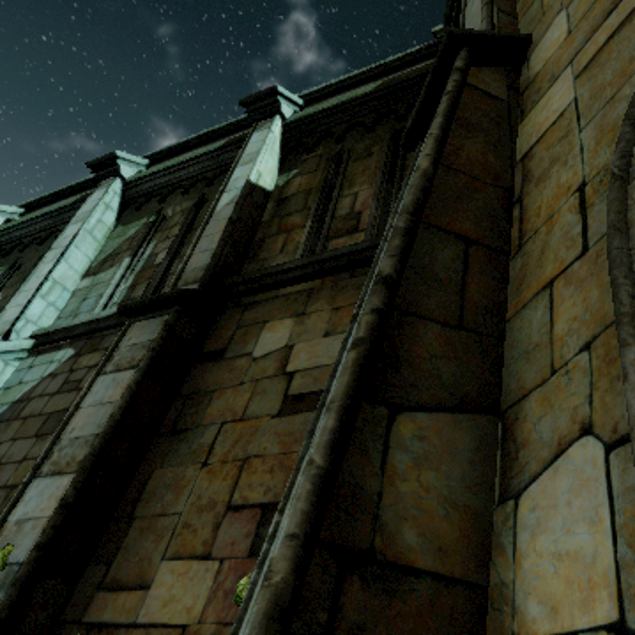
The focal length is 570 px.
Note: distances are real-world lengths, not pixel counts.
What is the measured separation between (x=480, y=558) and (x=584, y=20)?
3.23 m

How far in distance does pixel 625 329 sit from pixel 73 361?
781cm

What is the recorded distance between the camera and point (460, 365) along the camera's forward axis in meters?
2.32

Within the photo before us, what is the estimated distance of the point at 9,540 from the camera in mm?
5196

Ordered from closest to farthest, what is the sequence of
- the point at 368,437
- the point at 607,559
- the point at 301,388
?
the point at 607,559 < the point at 368,437 < the point at 301,388

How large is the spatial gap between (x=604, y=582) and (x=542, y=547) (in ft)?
0.95

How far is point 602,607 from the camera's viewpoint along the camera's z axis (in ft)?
4.42

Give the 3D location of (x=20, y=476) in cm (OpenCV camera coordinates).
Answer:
(-307, 167, 678)

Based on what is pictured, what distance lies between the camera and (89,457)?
538 centimetres

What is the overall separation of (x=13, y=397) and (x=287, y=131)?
546 cm

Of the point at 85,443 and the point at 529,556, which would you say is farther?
the point at 85,443

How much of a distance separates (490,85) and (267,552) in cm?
325

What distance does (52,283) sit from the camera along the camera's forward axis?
968 cm

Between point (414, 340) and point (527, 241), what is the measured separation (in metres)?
0.86

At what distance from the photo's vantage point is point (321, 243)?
23.3 feet

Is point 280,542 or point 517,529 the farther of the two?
point 517,529

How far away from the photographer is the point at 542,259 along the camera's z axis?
2439 mm

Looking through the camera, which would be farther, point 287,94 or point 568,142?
point 287,94

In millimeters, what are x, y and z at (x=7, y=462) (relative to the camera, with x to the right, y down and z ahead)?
(-3375, 1596, 7161)

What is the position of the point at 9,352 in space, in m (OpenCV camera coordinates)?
(-4.21, 0.45, 8.89)

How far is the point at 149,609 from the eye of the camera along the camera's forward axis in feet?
15.0

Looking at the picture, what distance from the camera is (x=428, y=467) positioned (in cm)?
202

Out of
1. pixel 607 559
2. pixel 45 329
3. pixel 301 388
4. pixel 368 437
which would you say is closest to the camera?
pixel 607 559
